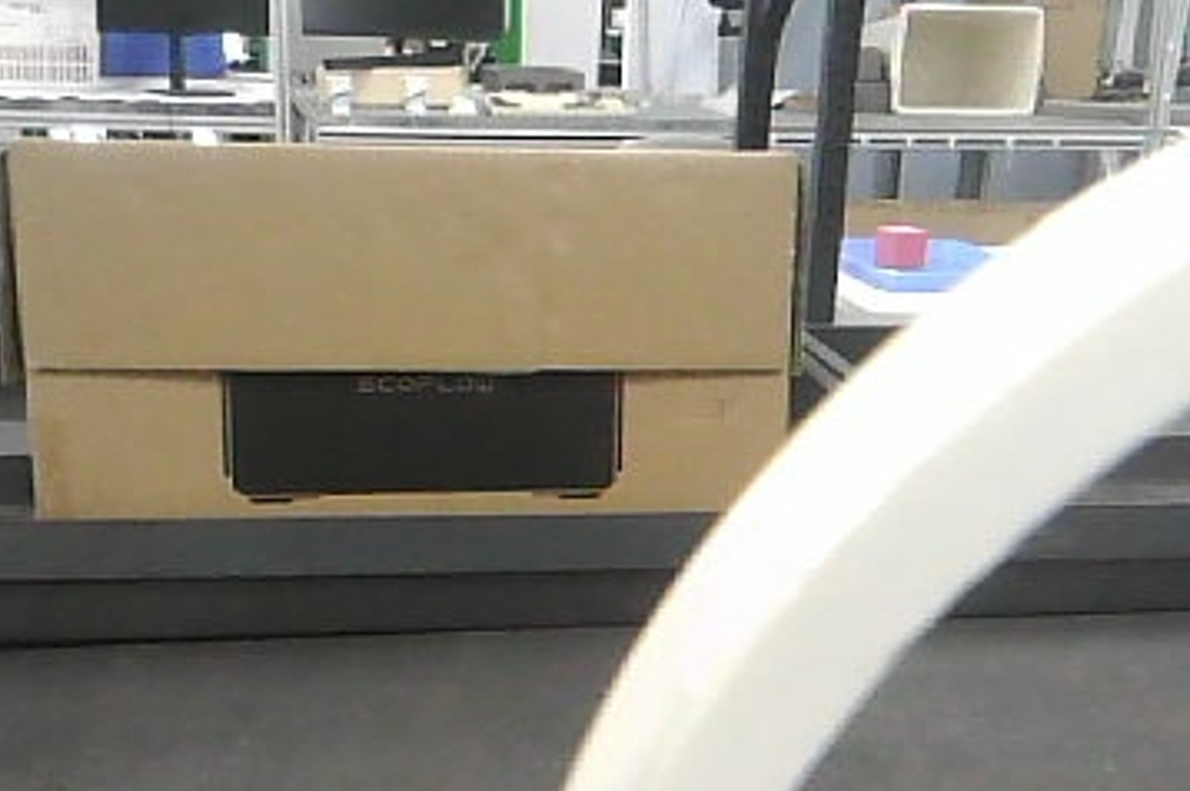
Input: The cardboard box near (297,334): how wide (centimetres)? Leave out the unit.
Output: 20.5
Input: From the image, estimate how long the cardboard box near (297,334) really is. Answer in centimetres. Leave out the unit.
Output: 44.2
